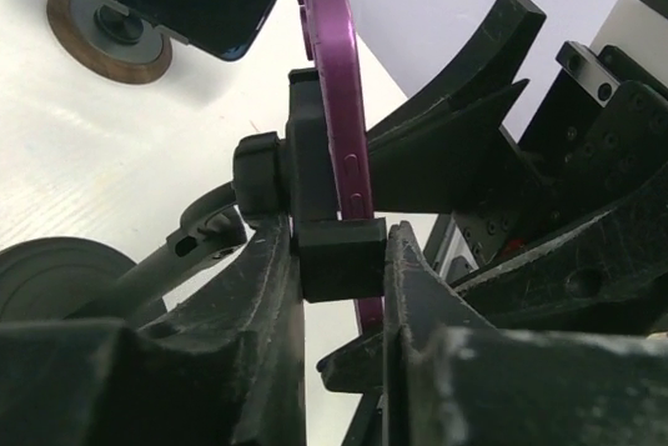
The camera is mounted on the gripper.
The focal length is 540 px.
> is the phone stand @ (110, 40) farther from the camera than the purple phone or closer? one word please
farther
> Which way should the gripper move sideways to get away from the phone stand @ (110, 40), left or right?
right
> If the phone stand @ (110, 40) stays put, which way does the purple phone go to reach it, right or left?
left
